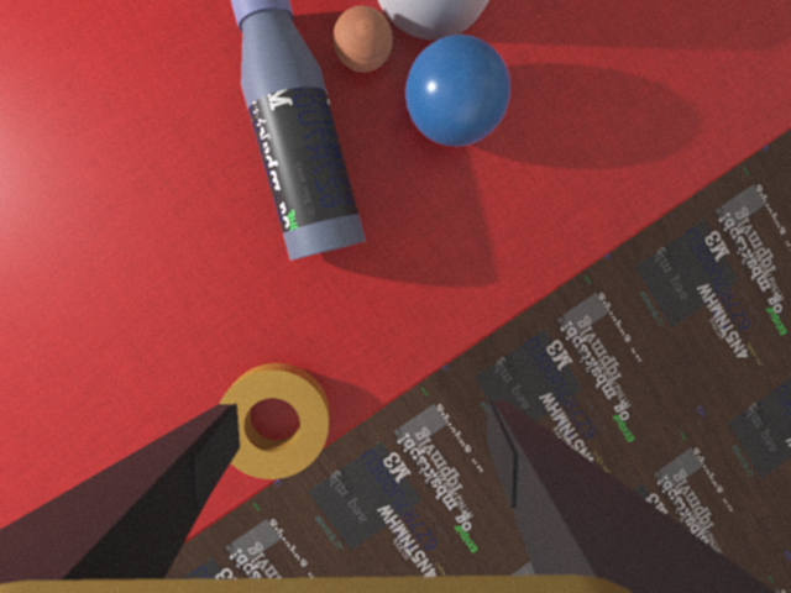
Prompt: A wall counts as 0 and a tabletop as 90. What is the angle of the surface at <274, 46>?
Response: 72 deg

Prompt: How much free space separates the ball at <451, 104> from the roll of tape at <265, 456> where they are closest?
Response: 0.15 m

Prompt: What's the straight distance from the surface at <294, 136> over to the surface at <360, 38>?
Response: 0.06 m

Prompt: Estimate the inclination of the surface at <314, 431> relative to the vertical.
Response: 90 deg

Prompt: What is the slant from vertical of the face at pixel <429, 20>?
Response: 2 deg

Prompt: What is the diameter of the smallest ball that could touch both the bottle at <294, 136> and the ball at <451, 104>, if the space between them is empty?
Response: 0.04 m

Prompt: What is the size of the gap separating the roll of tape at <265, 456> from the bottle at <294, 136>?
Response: 0.06 m

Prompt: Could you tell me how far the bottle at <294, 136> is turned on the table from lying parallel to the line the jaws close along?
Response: 76 deg

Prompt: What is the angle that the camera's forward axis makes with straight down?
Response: 7 deg

